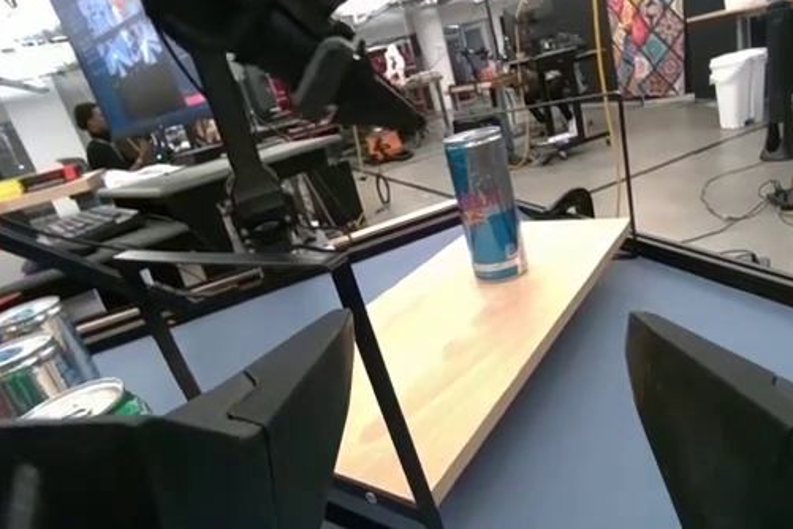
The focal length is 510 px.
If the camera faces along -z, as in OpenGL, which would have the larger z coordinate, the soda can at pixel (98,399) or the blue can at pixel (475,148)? The soda can
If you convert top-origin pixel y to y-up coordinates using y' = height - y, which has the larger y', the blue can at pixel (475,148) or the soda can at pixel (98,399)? The blue can
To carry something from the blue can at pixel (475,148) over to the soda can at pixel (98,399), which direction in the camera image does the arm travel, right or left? Left
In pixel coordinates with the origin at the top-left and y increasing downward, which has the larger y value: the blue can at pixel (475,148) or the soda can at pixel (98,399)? The soda can
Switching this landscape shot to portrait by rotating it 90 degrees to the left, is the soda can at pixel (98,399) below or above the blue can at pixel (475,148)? Below
